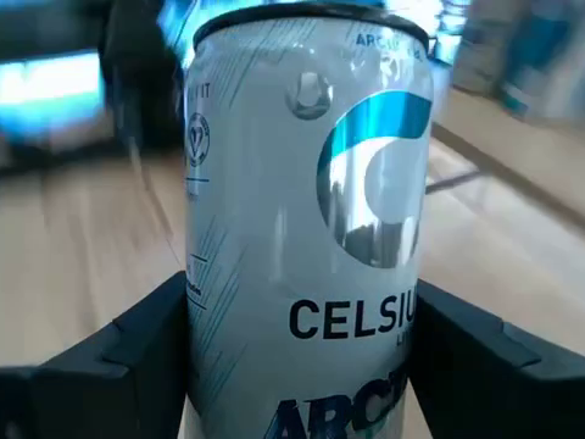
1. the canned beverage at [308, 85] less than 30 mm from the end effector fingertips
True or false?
False.
